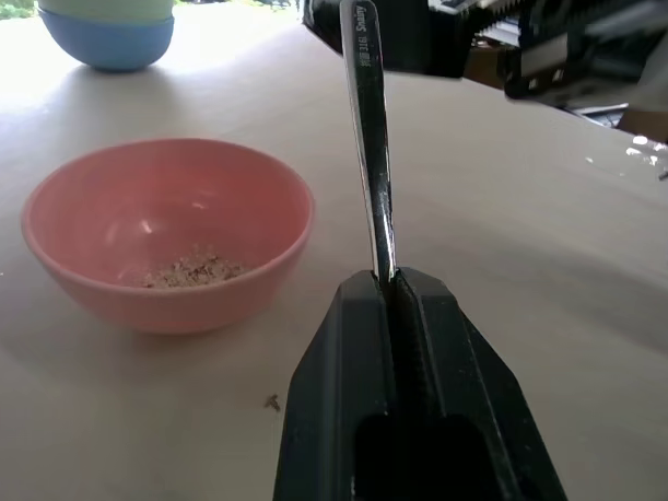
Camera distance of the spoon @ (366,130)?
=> Approximately 101 millimetres
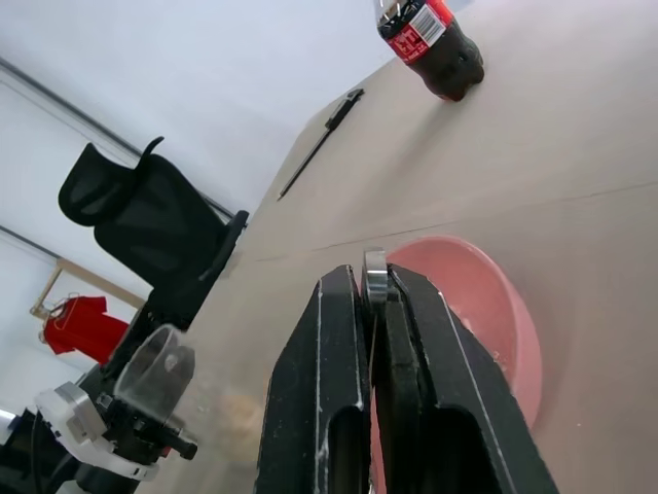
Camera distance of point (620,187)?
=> Approximately 220 millimetres
